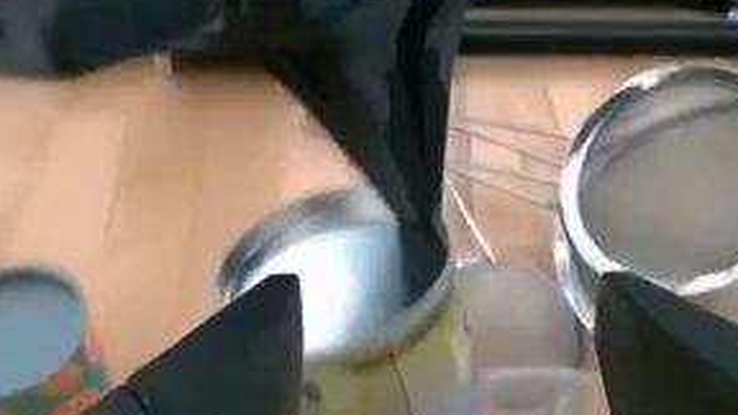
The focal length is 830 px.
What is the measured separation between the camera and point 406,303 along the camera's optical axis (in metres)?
0.216

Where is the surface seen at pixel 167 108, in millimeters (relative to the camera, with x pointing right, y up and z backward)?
(-126, 62, -520)

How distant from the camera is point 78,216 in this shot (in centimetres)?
46.0

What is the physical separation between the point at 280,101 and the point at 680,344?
46.0 cm

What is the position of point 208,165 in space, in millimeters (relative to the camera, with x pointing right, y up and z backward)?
(-94, 25, -489)

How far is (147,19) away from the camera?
0.521 feet

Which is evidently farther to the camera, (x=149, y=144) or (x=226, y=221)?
(x=149, y=144)

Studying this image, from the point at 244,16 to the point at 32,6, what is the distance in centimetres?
6.2

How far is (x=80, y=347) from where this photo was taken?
34.6cm

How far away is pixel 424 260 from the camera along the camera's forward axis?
23.2 centimetres

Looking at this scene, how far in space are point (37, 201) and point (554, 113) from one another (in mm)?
312

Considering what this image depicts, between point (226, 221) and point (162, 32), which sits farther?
point (226, 221)

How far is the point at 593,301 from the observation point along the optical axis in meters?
0.393

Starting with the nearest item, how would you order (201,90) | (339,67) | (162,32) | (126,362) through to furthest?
(162,32) → (339,67) → (126,362) → (201,90)

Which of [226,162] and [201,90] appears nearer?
[226,162]

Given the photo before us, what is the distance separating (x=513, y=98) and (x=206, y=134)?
0.638 ft

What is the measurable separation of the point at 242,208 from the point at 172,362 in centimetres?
39.3

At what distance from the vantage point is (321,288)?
0.226m

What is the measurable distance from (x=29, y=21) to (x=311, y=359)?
0.101 m

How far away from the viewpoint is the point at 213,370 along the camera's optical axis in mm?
75

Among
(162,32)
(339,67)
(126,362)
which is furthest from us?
(126,362)

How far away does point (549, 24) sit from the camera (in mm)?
558

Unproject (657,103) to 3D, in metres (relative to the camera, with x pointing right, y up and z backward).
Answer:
(0.152, 0.055, -0.432)
